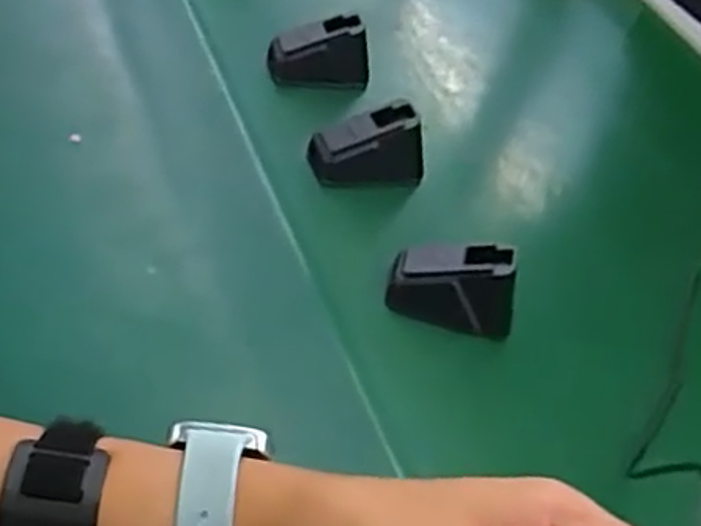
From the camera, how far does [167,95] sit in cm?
66.2

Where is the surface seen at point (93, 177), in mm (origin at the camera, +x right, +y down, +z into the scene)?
(-156, -52, 588)

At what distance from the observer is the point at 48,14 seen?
71.9 centimetres

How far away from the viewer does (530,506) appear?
1.102 feet

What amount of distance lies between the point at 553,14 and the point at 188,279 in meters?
0.553

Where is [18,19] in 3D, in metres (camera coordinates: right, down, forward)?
(-0.245, -0.178, 0.715)

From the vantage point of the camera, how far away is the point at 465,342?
58.4 cm

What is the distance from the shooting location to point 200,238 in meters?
0.561

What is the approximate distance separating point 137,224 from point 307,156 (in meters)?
0.131

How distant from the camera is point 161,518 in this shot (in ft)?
1.140

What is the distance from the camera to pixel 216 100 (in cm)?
66.4

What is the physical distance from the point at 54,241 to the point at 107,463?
0.213m

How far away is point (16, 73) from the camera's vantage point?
0.666 metres

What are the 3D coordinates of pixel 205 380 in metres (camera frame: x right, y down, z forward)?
(-0.075, 0.060, 0.497)

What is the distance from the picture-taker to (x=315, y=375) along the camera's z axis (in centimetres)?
51.1
